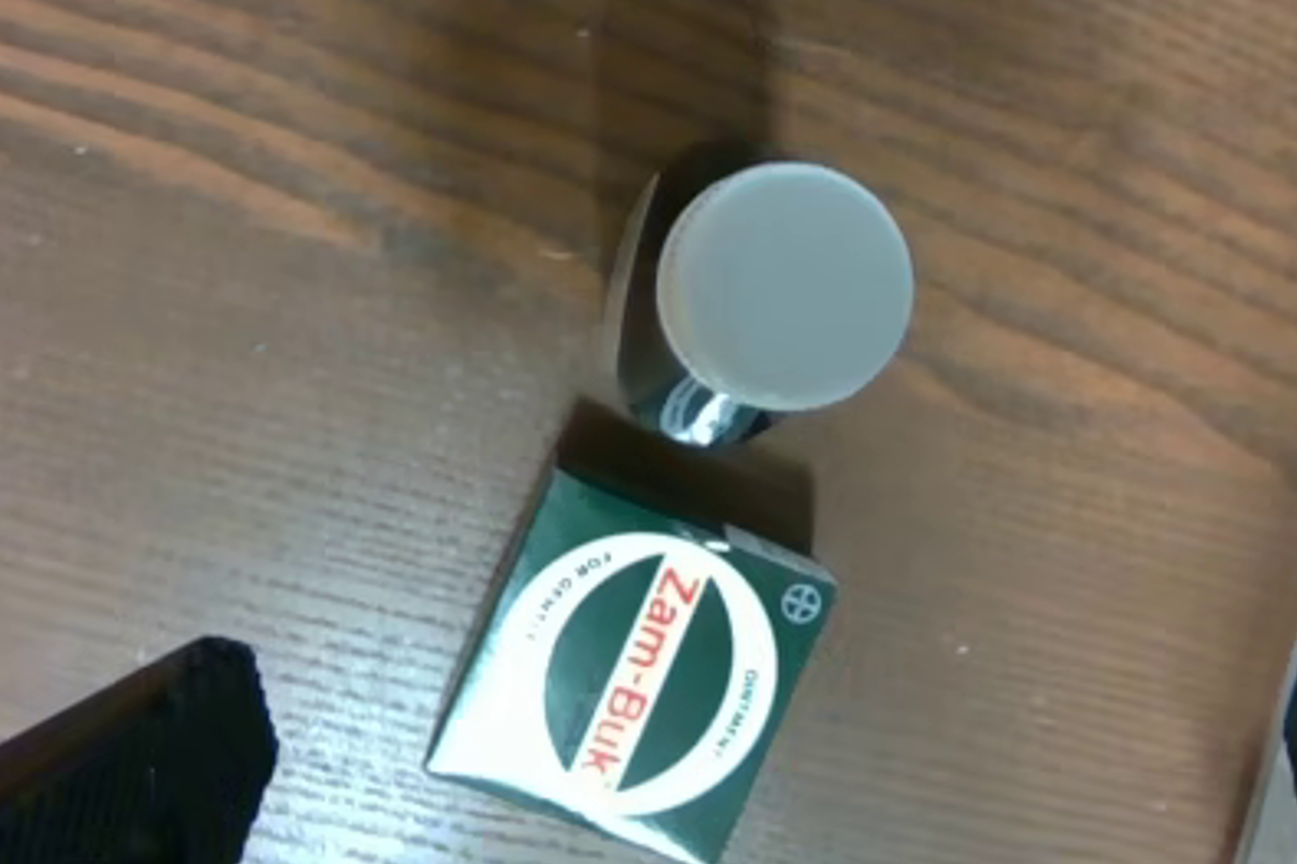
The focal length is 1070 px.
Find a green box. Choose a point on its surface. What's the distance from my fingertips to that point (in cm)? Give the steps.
Where the fingertips would meet: pixel (743, 691), depth ≈ 9.5 cm
Green box: pixel (632, 671), depth ≈ 20.9 cm
Forward = object depth − fingertip depth = 20.9 − 9.5 = 11.4 cm
Right of the fingertips ≈ -2.3 cm
Down from the fingertips ≈ 3.6 cm
Straight-line distance = √(forward² + right² + down²) = √(11.4² + (-2.3)² + 3.6²) = 12.2 cm
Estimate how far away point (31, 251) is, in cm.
21.0
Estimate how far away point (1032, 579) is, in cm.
25.0
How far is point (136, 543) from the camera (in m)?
0.214
